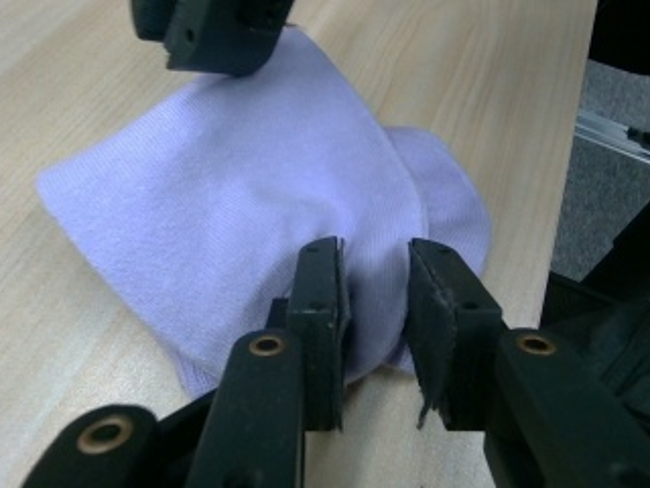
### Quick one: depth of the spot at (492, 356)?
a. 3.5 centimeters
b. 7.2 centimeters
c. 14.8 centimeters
b

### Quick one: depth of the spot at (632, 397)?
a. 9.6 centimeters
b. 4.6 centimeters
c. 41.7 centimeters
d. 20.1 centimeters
d

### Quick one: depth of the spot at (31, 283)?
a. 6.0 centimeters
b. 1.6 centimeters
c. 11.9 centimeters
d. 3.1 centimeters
c

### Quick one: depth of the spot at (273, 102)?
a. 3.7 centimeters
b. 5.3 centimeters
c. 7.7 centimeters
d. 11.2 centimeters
d

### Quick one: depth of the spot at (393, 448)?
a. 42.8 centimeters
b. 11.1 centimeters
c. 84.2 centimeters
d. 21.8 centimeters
b

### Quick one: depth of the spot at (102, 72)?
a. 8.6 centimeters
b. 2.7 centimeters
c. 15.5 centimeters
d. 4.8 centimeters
c

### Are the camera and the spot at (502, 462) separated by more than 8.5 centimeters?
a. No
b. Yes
a

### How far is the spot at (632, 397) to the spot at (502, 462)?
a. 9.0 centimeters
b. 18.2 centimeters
b

